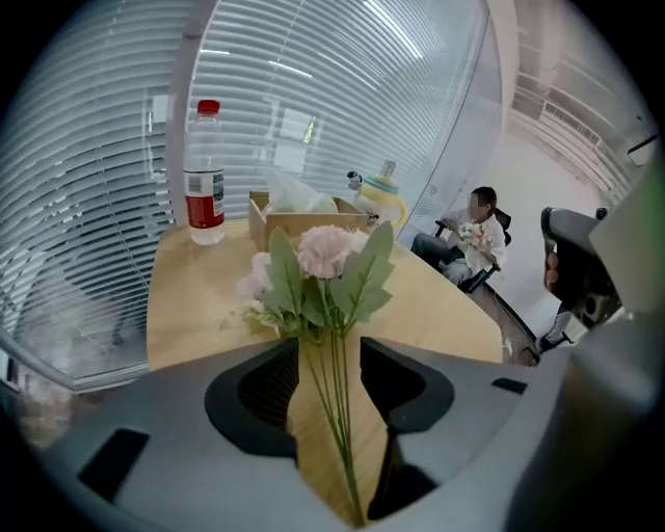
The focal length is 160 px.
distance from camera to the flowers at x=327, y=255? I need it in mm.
108 mm
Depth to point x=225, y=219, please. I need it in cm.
32.1 cm
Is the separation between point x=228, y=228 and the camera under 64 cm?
Yes
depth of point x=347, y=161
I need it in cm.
41.6 cm
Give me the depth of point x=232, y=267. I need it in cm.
21.6 cm
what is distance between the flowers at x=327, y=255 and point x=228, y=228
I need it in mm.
294 mm
